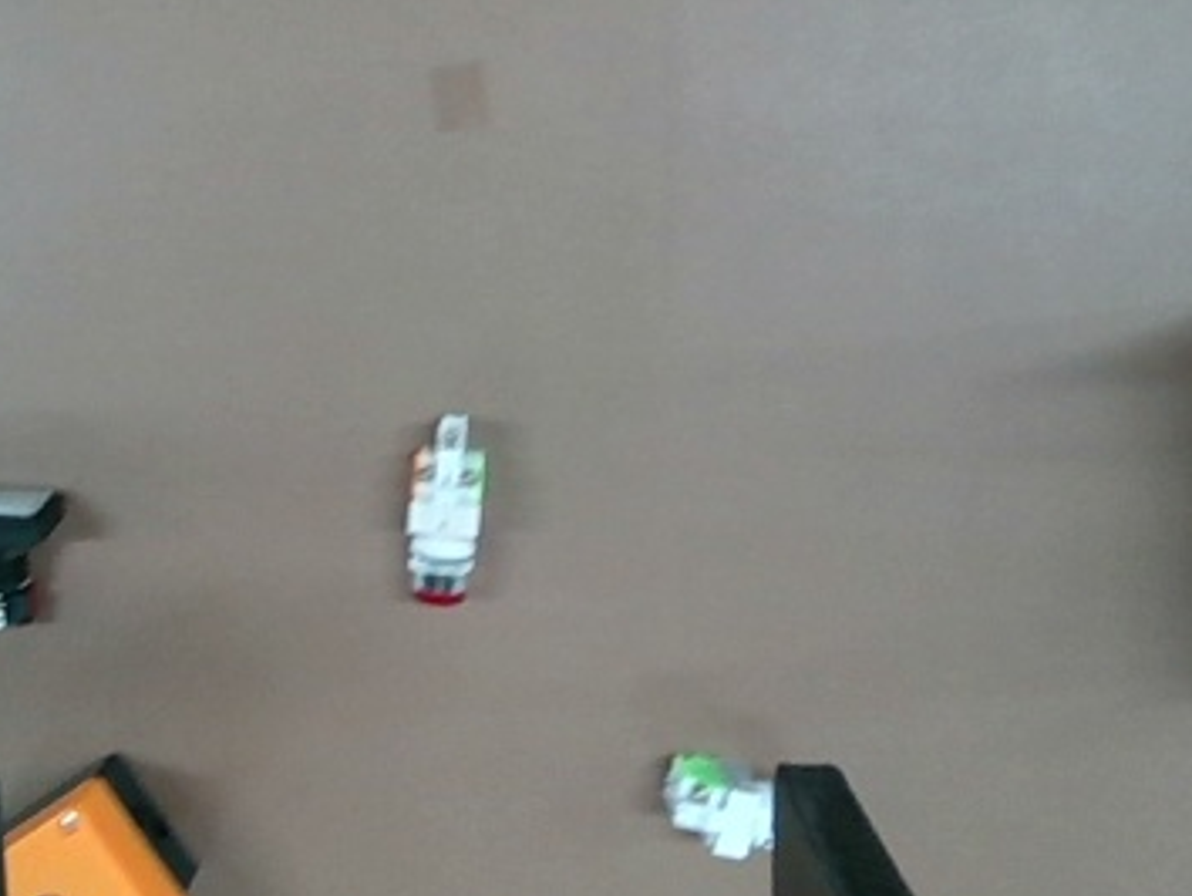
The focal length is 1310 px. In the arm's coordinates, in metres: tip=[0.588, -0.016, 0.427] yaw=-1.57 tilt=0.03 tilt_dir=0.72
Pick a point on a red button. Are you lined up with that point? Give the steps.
Red button: at (436, 597)
Spot straight below the gripper: (478, 383)
Error right in the picture ≈ -0.019 m
Error up in the picture ≈ -0.092 m
Picture right, in the arm's axes = (cos(yaw), sin(yaw)) = (cos(-1.57), sin(-1.57)) = (0.001, -1.000)
Picture up, in the arm's axes = (-sin(yaw), cos(yaw)) = (1.000, 0.001)
Move = error right × picture right + error up × picture up = -0.019 × (0.001, -1.000) + (-0.092) × (1.000, 0.001) = (-0.092, 0.019) m
New position = tip + move = (0.588, -0.016) + (-0.092, 0.019) = (0.496, 0.003) m
Distance to move = √((-0.092)² + 0.019²) = 0.094 m
Lined up (within 0.02 m)? 0.094 ≥ 0.02, so no
